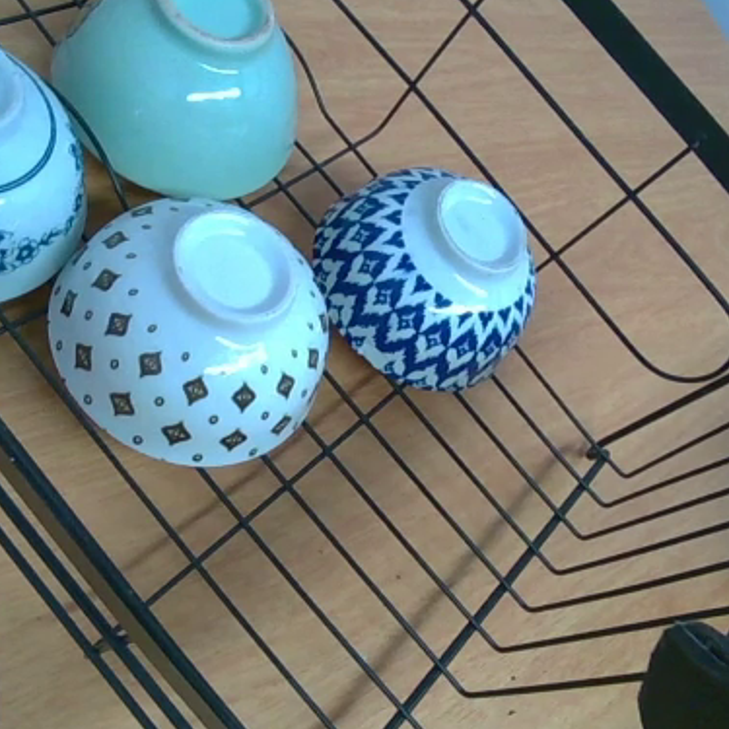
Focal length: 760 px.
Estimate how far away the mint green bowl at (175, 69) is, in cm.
32.7
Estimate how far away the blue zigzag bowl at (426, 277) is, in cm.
35.6
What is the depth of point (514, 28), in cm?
57.2
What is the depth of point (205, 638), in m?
0.299
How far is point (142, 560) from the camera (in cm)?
29.9
